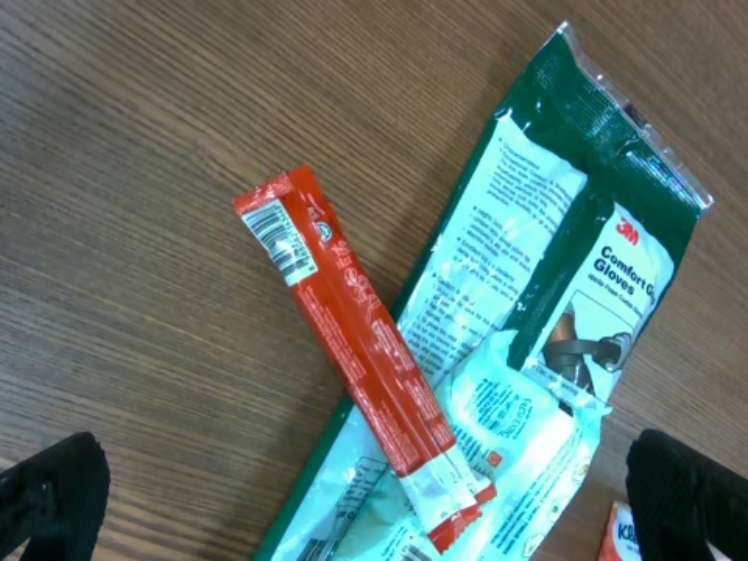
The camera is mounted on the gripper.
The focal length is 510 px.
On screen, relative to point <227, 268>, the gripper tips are lower.
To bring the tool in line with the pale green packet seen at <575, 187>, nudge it right.
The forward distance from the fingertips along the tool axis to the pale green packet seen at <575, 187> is 158 mm.
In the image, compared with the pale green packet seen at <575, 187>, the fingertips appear lower.
